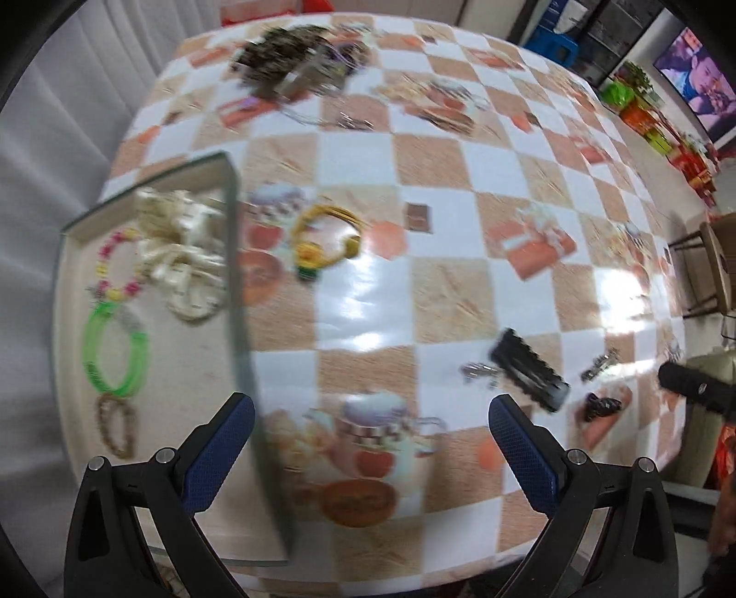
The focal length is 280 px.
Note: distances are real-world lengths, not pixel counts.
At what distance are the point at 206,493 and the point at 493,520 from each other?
0.215m

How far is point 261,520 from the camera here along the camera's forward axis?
15.6 centimetres

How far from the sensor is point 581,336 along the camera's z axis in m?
0.208

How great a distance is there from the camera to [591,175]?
9.93 inches

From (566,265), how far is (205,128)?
0.386 metres

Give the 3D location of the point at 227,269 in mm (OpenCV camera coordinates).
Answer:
(-94, -29, 168)

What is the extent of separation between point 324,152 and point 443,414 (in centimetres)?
22.9

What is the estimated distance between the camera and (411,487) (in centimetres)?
17.3

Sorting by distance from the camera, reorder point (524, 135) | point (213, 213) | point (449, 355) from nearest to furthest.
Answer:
point (213, 213), point (449, 355), point (524, 135)

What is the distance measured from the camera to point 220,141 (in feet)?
0.687

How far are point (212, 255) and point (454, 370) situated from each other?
0.600 ft

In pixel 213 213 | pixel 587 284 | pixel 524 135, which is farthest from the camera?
pixel 524 135

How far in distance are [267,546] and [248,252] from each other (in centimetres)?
22.5

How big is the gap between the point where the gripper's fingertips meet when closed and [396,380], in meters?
0.060

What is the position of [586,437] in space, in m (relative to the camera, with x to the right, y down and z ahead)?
(0.201, 0.114, 0.189)

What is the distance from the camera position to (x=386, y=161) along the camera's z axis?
8.57 inches

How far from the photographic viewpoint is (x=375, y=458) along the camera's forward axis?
17.5cm

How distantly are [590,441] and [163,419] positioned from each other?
14.41 inches

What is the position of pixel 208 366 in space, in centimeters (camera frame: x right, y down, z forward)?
(-11.3, 3.6, 17.2)

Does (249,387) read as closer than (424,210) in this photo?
Yes

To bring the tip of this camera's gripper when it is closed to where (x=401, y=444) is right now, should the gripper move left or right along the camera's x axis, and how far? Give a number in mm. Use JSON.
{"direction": "right", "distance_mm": 22}

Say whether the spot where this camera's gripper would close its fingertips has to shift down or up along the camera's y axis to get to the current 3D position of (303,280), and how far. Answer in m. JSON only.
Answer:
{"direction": "up", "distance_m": 0.059}

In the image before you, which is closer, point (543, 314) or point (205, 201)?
point (205, 201)

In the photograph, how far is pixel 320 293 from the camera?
193mm

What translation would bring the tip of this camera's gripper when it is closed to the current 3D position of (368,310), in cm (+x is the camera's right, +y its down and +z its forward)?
(-0.1, -3.7, 6.4)

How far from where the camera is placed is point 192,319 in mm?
176
